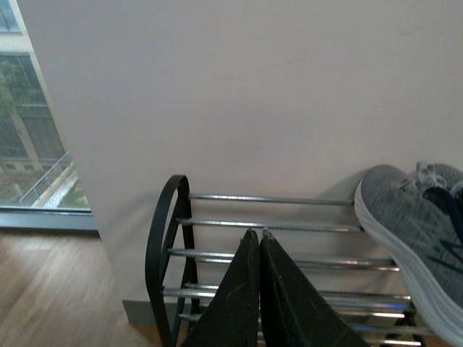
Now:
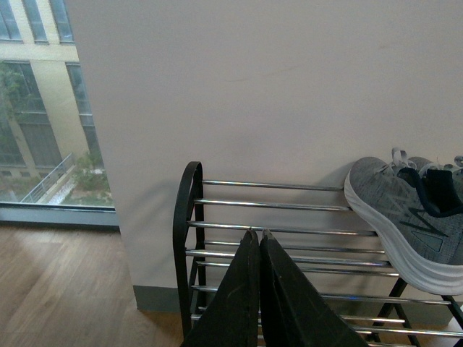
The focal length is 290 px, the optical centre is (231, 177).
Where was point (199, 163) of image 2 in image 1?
[183, 177]
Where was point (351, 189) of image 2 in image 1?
[364, 205]
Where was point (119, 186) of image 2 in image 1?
[97, 200]
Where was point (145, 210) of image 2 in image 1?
[128, 225]
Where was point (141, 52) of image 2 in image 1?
[110, 46]
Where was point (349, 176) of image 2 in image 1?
[361, 188]
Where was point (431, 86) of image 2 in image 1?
[461, 82]
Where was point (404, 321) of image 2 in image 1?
[419, 344]
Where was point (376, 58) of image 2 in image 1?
[395, 49]
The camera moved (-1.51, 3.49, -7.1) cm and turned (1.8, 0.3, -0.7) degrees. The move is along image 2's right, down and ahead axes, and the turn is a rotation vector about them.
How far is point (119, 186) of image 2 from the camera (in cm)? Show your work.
Same point in image 1: (97, 200)
Lens distortion: small
Without the rotation = (97, 200) rotated by (-1.8, -0.3, 0.7) degrees = (94, 208)
Parallax in x = 94 - 119 = -25 px
Pixels from centre = 94 - 231 = -137 px
Depth = (focal length · move right - pixels from centre · move ahead) / parallax = (290 · (-1.51) - (-137) · (-7.1)) / (-25) = (-437.9 - 972.7) / (-25) = -1410.6 / (-25) = 56.4 cm
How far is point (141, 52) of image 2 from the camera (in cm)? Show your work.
Same point in image 1: (110, 46)
Lens distortion: small
Without the rotation = (110, 46) rotated by (-1.8, -0.3, 0.7) degrees = (111, 55)
Parallax in x = 111 - 141 = -30 px
Pixels from centre = 111 - 231 = -120 px
Depth = (focal length · move right - pixels from centre · move ahead) / parallax = (290 · (-1.51) - (-120) · (-7.1)) / (-30) = (-437.9 - 852) / (-30) = -1289.9 / (-30) = 43.0 cm
